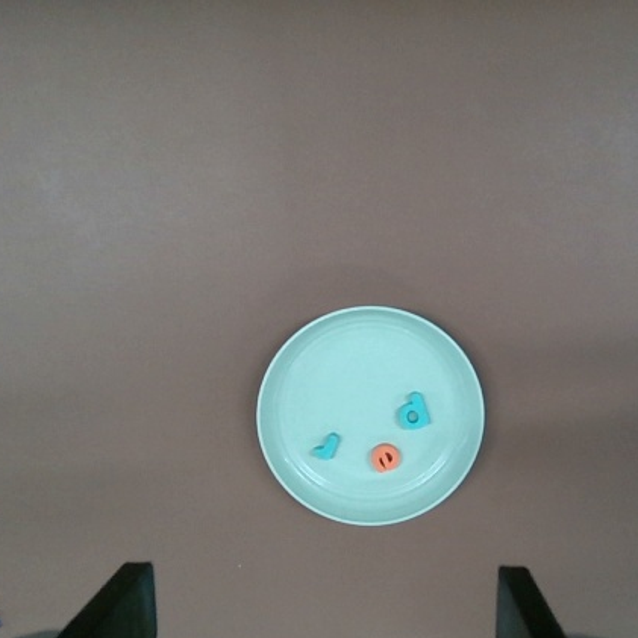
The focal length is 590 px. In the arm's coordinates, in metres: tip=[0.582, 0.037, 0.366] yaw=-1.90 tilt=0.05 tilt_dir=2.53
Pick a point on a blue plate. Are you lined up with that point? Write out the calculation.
Blue plate: at (372, 402)
Going straight down, the gripper lands at: (360, 364)
Gap right in the picture ≈ 0.010 m
Gap up in the picture ≈ -0.033 m
Picture right, in the arm's axes = (cos(yaw), sin(yaw)) = (cos(-1.90), sin(-1.90)) = (-0.323, -0.946)
Picture up, in the arm's axes = (-sin(yaw), cos(yaw)) = (0.946, -0.323)
Move = gap right × picture right + gap up × picture up = 0.010 × (-0.323, -0.946) + (-0.033) × (0.946, -0.323) = (-0.034, 0.001) m
Goal = tip + move = (0.582, 0.037) + (-0.034, 0.001) = (0.548, 0.038) m
Distance to move = √((-0.034)² + 0.001²) = 0.034 m
Lined up (within 0.02 m)? 0.034 ≥ 0.02, so no
